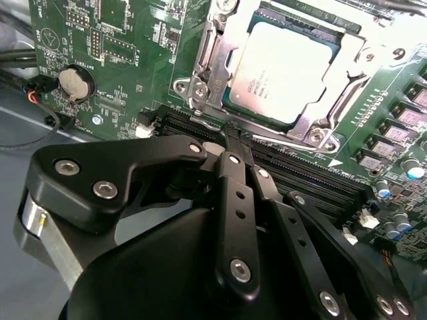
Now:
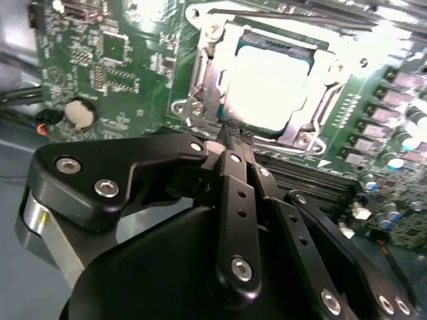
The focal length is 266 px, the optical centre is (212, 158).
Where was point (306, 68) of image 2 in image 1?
[329, 54]
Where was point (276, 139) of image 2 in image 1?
[285, 132]
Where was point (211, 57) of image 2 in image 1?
[221, 32]
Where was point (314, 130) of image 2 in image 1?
[329, 126]
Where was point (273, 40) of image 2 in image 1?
[295, 17]
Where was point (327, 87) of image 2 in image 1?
[350, 78]
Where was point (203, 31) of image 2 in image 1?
[214, 0]
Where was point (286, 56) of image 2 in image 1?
[307, 38]
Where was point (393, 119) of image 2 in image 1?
[423, 123]
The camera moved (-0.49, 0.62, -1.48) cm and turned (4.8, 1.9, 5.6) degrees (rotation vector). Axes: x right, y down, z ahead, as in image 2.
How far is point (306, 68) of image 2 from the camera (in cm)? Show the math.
In image 1: (329, 54)
Lens distortion: small
Without the rotation = (329, 54) rotated by (-4.8, -1.9, -5.6) degrees = (306, 70)
Disparity in y = 70 - 68 = 2 px, too small to triangulate
Depth ≈ 14.1 cm
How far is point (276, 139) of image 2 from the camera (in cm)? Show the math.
In image 1: (285, 132)
Lens distortion: small
Without the rotation = (285, 132) rotated by (-4.8, -1.9, -5.6) degrees = (273, 148)
Disparity in y = 148 - 139 = 9 px, too small to triangulate
Depth ≈ 16.7 cm
